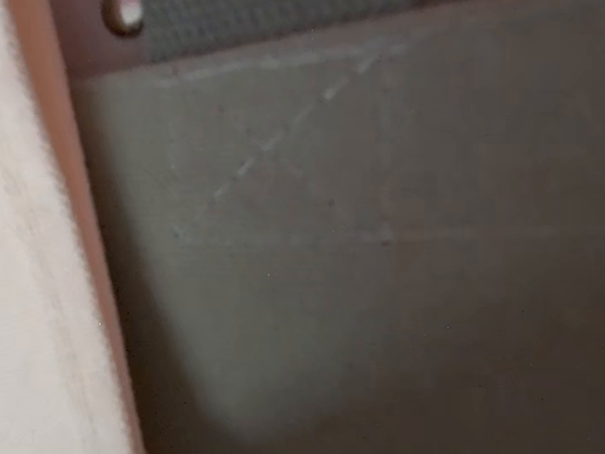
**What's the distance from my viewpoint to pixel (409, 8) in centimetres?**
7.4

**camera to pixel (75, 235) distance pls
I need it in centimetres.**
7.9

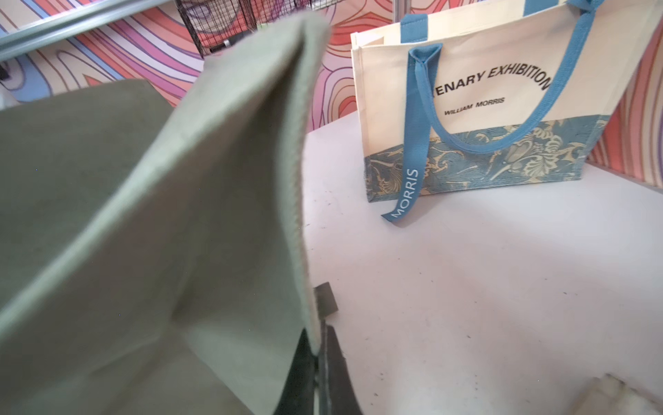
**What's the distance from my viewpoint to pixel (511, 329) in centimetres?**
27.5

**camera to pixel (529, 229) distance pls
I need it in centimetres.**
35.2

